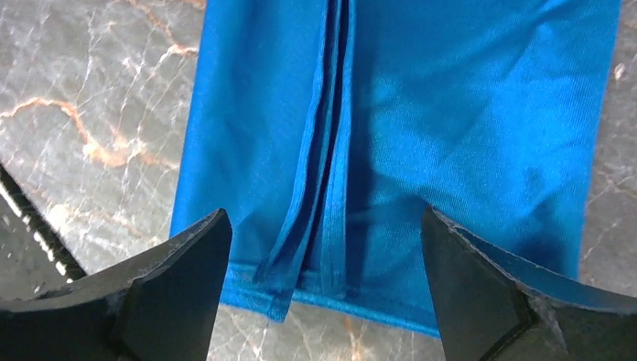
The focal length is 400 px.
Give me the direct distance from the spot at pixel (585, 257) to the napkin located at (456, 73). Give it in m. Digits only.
0.085

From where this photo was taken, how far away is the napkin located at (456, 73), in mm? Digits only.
155

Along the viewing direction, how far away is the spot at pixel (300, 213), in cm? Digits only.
16.5

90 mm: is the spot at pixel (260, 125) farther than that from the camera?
yep

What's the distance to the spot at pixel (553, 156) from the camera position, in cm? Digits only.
14.7

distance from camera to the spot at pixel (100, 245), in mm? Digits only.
196

